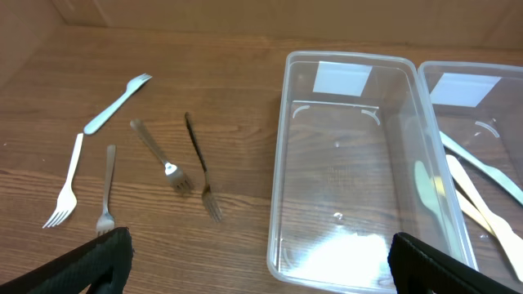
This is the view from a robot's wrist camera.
> In photo terms, if a rope tied to the thin metal fork at (x=178, y=180) is pulled leftwards, does the thin metal fork at (x=178, y=180) move toward the centre or away from the centre?
Away from the centre.
> Suppose the pale plastic fork at (x=66, y=202) stays put and the thin metal fork at (x=178, y=180) gets nudged away from it. Seen from the camera, does the thin metal fork at (x=178, y=180) slide right or left?
Right.
> Suppose two copies of the pale plastic fork at (x=66, y=202) slid sideways at the same speed in opposite directions. Which way, right or left, is the one that exits the photo last going?
Right.
